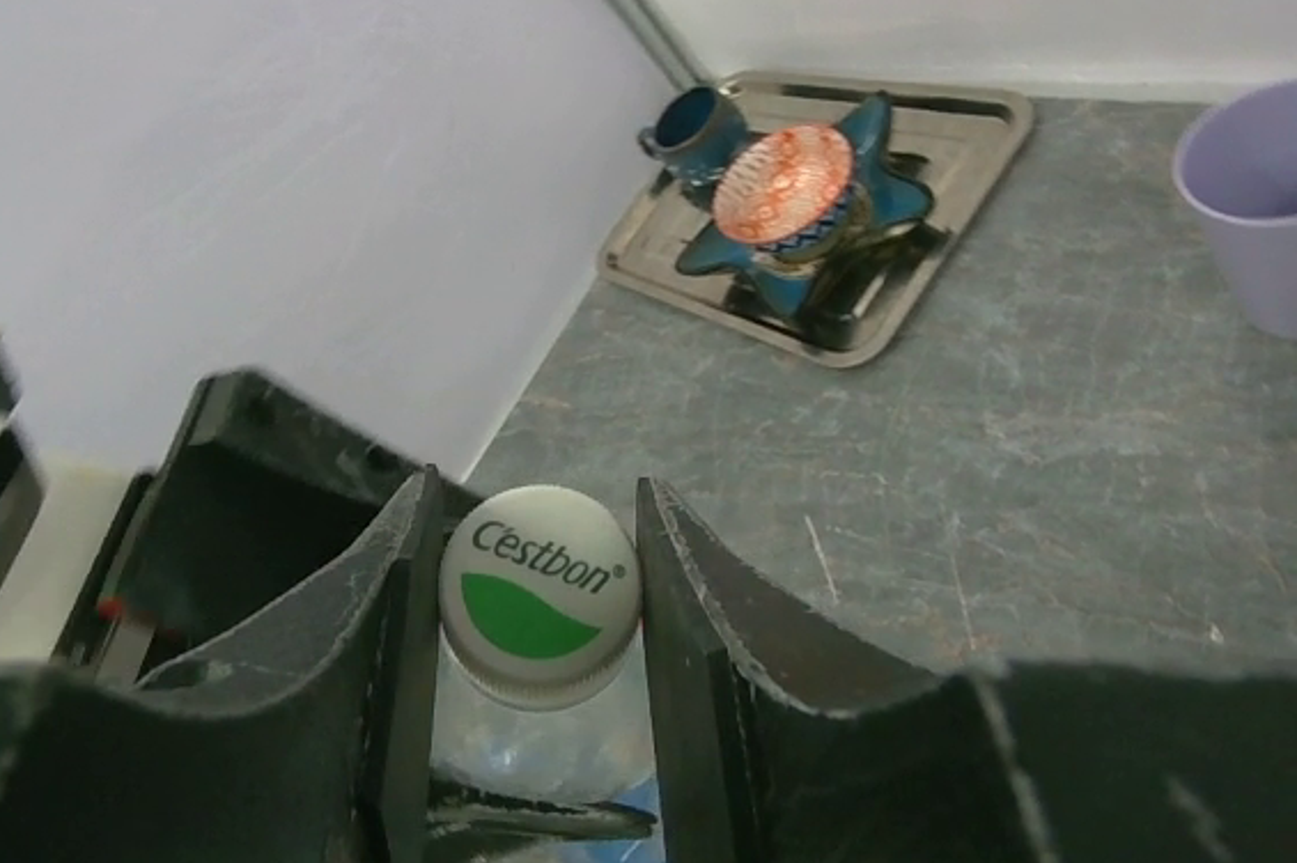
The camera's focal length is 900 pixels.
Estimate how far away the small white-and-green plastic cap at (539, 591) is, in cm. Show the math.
True span ≈ 3.2 cm
Edge pixels: (530, 488), (550, 707)
Span in the image = √((550 − 530)² + (707 − 488)²) = 220 px
Depth = focal length × true span ÷ span in the image = 900 × 3.2 ÷ 220 = 13.1 cm
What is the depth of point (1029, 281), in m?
0.606
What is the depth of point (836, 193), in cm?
67.1
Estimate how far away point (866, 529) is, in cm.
59.2
